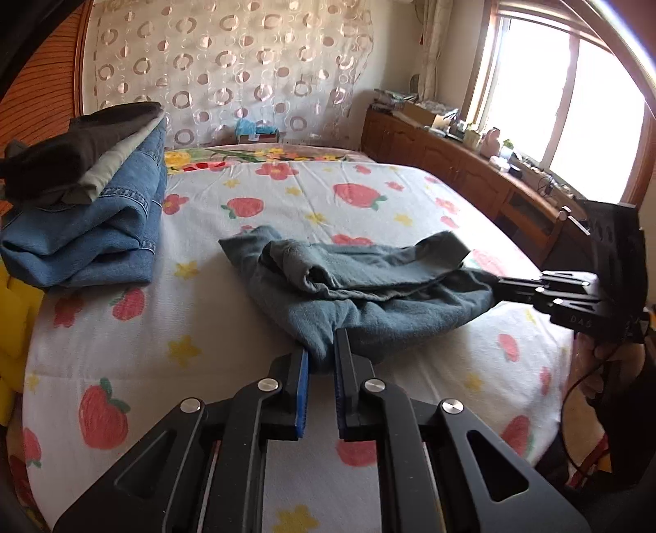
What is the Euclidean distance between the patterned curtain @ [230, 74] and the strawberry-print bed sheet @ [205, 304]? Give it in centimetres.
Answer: 192.8 cm
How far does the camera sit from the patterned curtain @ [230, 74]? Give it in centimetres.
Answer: 129.2 cm
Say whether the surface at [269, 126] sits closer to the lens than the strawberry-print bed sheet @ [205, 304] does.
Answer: no
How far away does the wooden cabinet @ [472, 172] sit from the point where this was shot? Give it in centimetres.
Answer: 118.2 cm
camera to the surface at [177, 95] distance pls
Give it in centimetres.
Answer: 124.5 cm
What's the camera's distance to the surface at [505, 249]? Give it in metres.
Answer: 0.335 m
